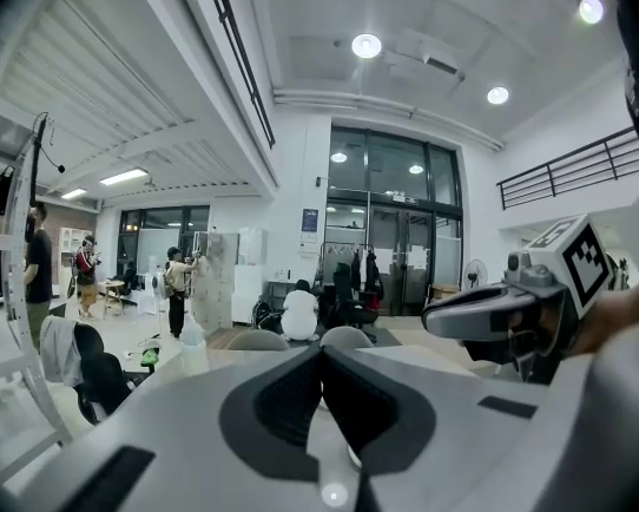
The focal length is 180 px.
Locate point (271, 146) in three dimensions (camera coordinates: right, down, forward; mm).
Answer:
(-1001, -2307, 3344)

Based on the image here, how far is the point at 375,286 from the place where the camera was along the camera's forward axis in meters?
3.087

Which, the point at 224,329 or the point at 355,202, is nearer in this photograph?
the point at 224,329

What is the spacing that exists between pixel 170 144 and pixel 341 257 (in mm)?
3242

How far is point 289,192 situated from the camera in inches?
134.65

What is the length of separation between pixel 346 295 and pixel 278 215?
79.94 inches

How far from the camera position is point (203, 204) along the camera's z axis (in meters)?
3.493

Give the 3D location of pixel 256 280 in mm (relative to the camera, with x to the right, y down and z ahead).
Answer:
(-1095, 419, 2961)

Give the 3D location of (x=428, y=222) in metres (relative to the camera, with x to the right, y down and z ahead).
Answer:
(2.551, -0.796, 3.750)

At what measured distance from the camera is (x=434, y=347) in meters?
2.131

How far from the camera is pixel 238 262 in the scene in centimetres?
306.7

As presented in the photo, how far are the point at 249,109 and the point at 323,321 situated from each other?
3218mm

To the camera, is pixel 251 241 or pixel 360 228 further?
pixel 360 228

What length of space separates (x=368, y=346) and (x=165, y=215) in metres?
5.093

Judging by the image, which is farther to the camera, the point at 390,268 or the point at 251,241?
the point at 390,268

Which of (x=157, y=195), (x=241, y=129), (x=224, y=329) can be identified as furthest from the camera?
(x=157, y=195)

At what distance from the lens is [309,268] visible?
3.384 meters

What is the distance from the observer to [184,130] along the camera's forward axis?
1.480m

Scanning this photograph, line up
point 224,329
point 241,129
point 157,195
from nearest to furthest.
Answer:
point 241,129 → point 224,329 → point 157,195

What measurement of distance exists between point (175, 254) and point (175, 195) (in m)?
1.777

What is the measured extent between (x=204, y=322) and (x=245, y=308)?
970mm

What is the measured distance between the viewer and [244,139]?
1.770 m

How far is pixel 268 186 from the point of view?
9.667ft
